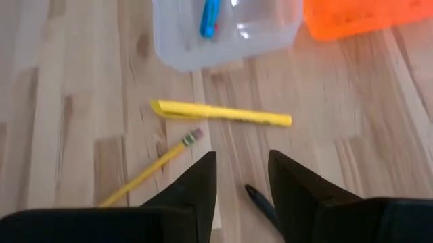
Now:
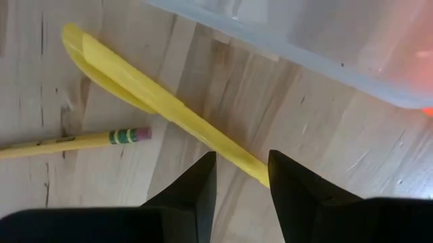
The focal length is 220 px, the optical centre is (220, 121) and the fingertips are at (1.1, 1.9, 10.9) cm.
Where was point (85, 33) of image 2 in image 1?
[158, 99]
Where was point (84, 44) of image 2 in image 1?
[160, 104]
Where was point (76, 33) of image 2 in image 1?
[155, 101]
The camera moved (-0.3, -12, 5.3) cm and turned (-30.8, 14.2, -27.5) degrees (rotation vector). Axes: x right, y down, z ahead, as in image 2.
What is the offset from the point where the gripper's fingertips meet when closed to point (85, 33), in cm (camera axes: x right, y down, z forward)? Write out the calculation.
Match in image 1: (158, 99)
Lens distortion: small
Corrected for the turn = (158, 99) rotated by (30.8, -14.2, 27.5) degrees = (126, -109)
Parallax in y = -109 - 33 = -142 px
Pixels from centre = -109 - 121 = -230 px
Depth = (focal length × move down - pixels from centre × move ahead) / parallax = (220 × (-12) - (-230) × 5.3) / (-142) = (-2640 - (-1219)) / (-142) = -1421 / (-142) = 10.0 cm
Right of the camera = (x - centre x) × depth / focal length = (85 - 220) × 10.0 / 220 = -6.1 cm
Down from the camera = (y - centre y) × depth / focal length = (33 - 121) × 10.0 / 220 = -4.0 cm
Offset = (right, down, depth) - fingertips = (-6.1, -4.0, 10.0) - (1.1, 1.9, 10.9) = (-7.2, -5.9, -0.9) cm
Between the fingers? no
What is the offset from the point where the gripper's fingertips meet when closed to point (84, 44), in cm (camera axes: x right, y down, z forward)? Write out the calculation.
Match in image 1: (160, 104)
Lens distortion: small
Corrected for the turn = (160, 104) rotated by (30.8, -14.2, 27.5) degrees = (127, -98)
Parallax in y = -98 - 44 = -142 px
Pixels from centre = -98 - 121 = -219 px
Depth = (focal length × move down - pixels from centre × move ahead) / parallax = (220 × (-12) - (-219) × 5.3) / (-142) = (-2640 - (-1160.7)) / (-142) = -1479.3 / (-142) = 10.4 cm
Right of the camera = (x - centre x) × depth / focal length = (84 - 220) × 10.4 / 220 = -6.4 cm
Down from the camera = (y - centre y) × depth / focal length = (44 - 121) × 10.4 / 220 = -3.6 cm
Offset = (right, down, depth) - fingertips = (-6.4, -3.6, 10.4) - (1.1, 1.9, 10.9) = (-7.5, -5.5, -0.5) cm
Between the fingers? no
